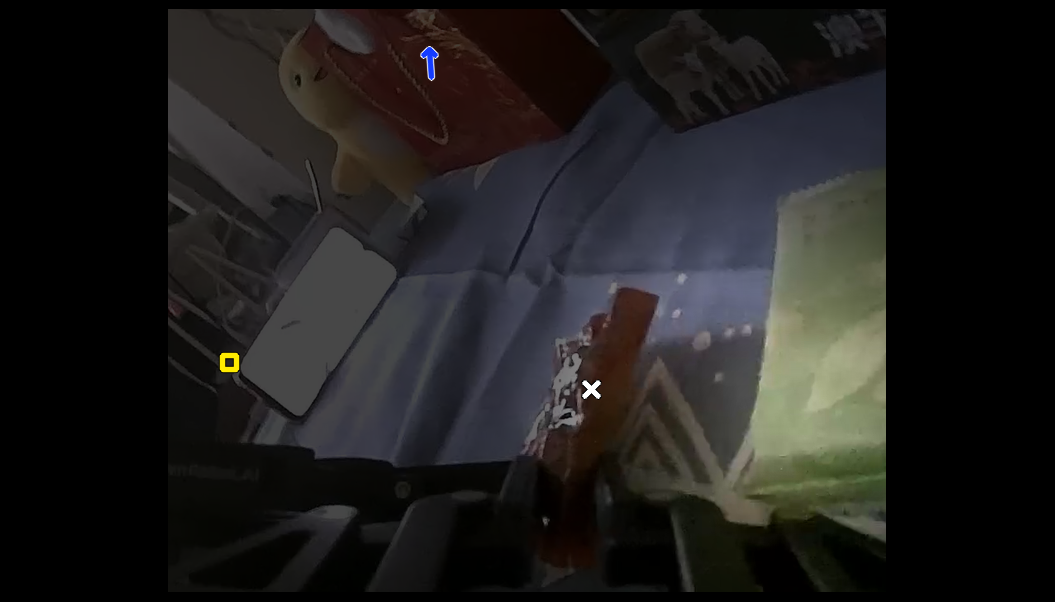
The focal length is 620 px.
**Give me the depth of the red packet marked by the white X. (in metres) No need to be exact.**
0.13

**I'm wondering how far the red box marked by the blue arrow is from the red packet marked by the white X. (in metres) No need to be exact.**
0.35

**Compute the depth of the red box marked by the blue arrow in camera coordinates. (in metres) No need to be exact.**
0.41

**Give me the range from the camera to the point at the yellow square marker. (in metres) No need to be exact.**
0.79

